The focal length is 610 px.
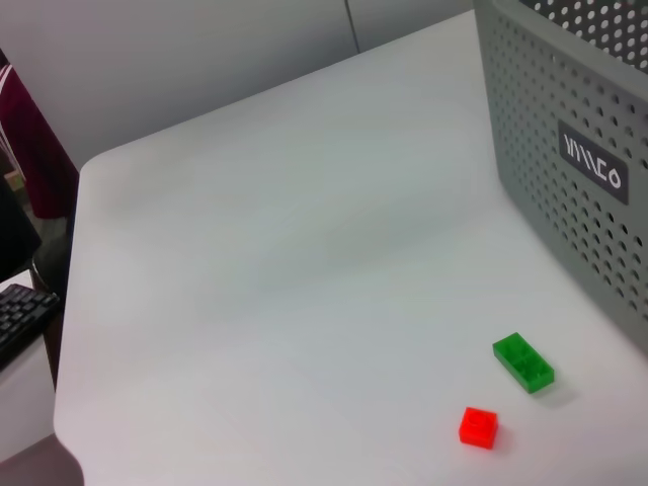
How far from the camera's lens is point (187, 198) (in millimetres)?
563

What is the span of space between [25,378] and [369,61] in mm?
550

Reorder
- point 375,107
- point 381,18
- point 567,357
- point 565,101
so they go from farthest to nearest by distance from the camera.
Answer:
point 381,18
point 375,107
point 567,357
point 565,101

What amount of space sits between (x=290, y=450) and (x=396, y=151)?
283 millimetres

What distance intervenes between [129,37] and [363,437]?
0.553 metres

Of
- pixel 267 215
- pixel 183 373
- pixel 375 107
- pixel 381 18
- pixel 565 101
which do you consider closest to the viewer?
pixel 565 101

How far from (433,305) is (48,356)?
569mm

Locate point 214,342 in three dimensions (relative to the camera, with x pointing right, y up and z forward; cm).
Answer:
(-7.8, -6.5, 41.1)

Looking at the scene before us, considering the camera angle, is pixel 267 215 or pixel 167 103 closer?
pixel 267 215

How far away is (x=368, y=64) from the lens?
675 mm

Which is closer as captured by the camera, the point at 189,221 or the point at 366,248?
the point at 366,248

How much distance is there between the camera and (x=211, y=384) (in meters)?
0.383

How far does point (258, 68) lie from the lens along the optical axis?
0.739m

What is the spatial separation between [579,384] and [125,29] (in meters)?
0.600

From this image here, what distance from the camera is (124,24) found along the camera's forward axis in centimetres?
68.4

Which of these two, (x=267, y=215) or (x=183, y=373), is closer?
(x=183, y=373)

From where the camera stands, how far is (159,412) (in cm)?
37.8

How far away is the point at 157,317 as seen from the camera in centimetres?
44.6

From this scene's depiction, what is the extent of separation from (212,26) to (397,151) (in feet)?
1.015

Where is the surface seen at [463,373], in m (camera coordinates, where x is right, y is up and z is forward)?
(0.073, -0.070, 0.339)

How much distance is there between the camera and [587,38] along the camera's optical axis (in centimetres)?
43.6

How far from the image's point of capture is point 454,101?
56.1 centimetres

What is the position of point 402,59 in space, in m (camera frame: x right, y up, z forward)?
(0.078, 0.201, 0.662)
